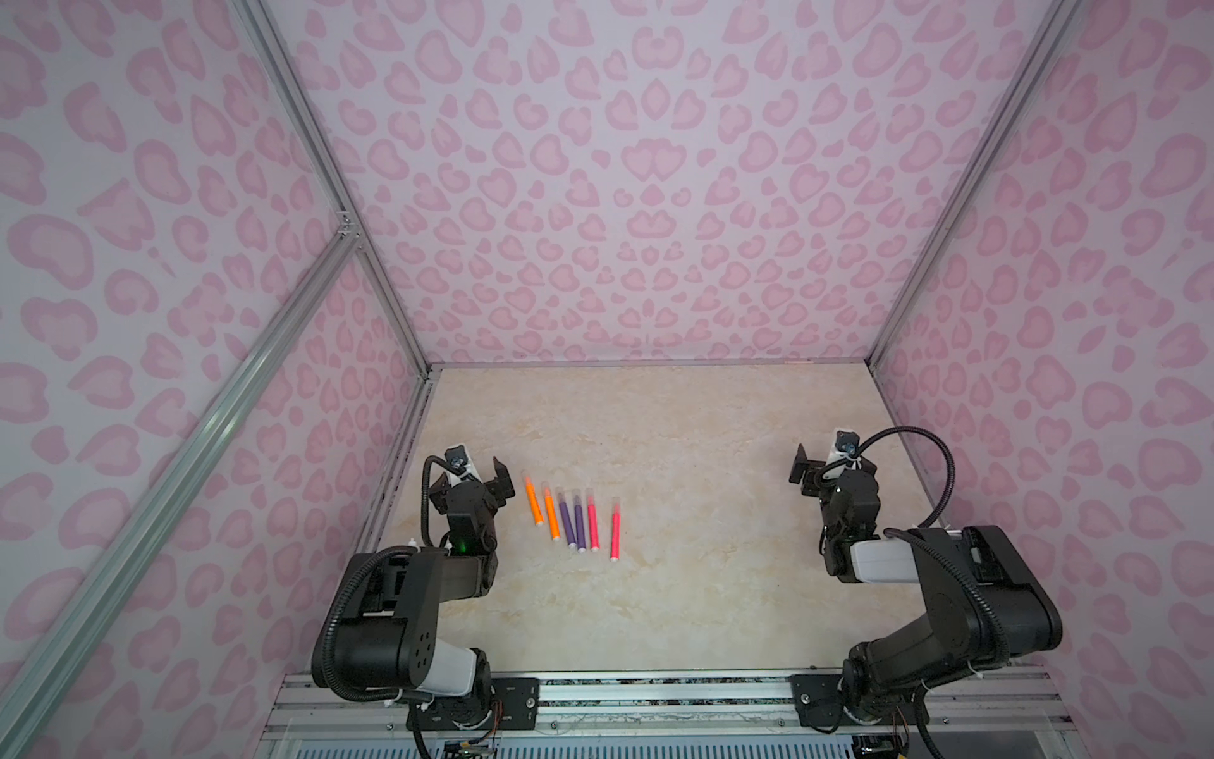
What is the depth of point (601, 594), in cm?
86.1
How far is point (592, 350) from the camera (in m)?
1.236
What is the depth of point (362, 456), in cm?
102.0
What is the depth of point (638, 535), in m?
0.937
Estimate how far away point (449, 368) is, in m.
1.247
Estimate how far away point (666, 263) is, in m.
1.048
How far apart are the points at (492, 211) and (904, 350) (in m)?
1.009
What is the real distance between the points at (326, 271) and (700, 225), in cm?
71.8
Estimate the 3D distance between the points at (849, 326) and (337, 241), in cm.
115.2
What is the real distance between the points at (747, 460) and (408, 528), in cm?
73.0
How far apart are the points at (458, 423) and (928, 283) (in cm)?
112.1
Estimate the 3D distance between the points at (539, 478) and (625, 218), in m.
0.575
